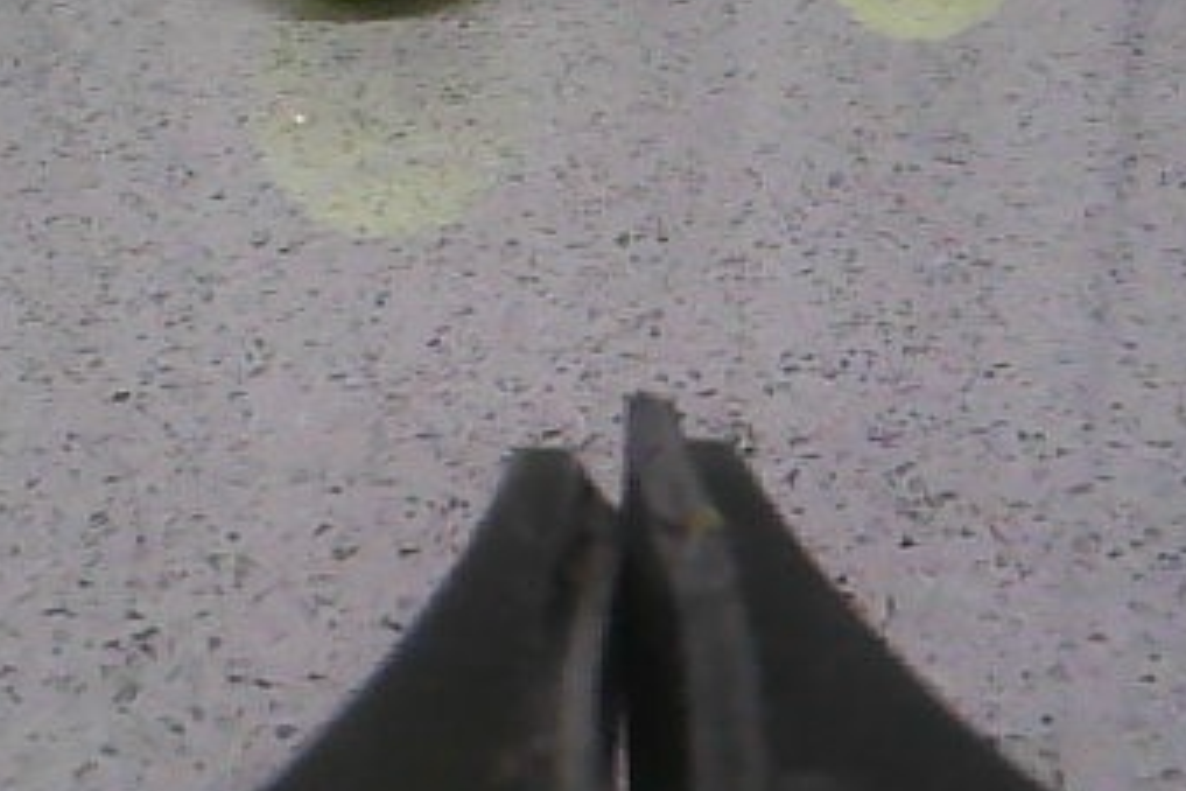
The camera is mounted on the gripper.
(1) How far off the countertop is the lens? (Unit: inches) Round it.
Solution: 6
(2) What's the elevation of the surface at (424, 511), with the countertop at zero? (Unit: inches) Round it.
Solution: 0
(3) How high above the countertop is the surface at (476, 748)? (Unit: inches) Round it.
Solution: 4
